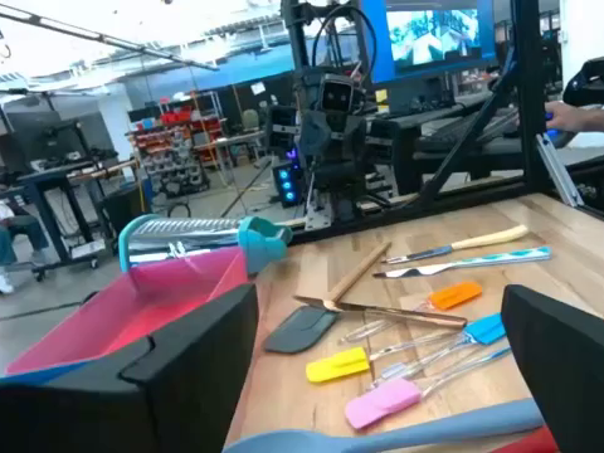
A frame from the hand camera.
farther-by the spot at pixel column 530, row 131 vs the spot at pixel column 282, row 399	30 cm
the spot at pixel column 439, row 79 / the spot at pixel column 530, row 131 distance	59 cm
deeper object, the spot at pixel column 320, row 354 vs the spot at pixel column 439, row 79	The spot at pixel column 439, row 79
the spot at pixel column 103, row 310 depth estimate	50 cm
